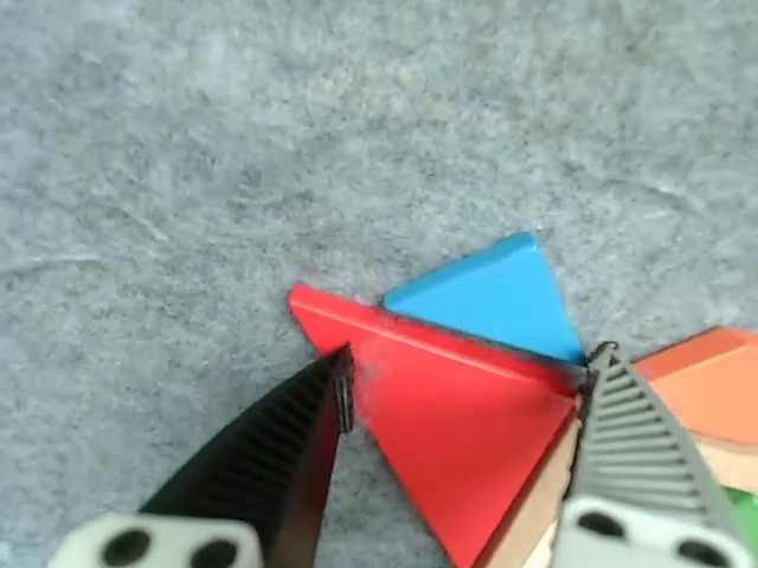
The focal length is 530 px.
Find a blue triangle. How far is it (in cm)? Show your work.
Position in the image: (493, 296)
Edges: (480, 337), (512, 234)
Span in pixels = sqrt((512 - 480)^2 + (337 - 234)^2) = 108 px
Real span ≈ 2.3 cm
Distance = focal length * real span / span in pixels = 530 * 2.3 / 108 = 11.3 cm
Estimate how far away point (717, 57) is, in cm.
10.1
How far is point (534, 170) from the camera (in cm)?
11.0
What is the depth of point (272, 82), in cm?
10.3
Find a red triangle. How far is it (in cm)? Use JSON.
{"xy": [463, 415], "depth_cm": 12.6}
